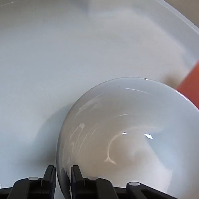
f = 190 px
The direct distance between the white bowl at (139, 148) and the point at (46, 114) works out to 12.3 centimeters.
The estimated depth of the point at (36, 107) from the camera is 24.3 centimeters.
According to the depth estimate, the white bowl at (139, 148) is 20.3 centimeters from the camera.
